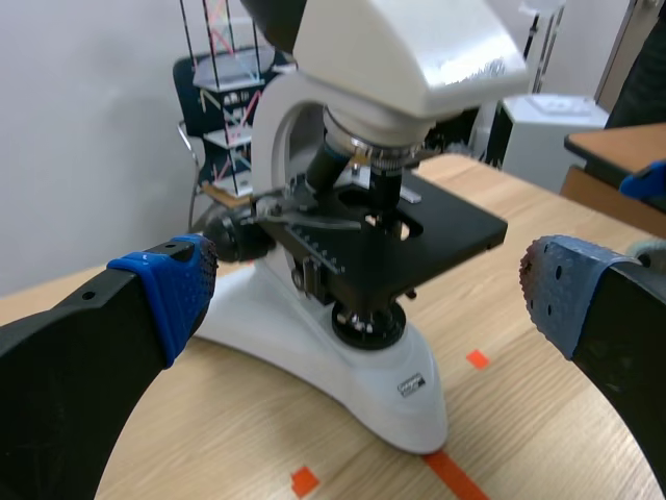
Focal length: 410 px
Relative to the camera, the spot at pixel 259,447 sits at a depth of 0.34 m.
The nearer to the camera, of the spot at pixel 149,439 and the spot at pixel 102,251, is the spot at pixel 149,439.
In camera coordinates, the spot at pixel 176,367 has a depth of 0.41 m.
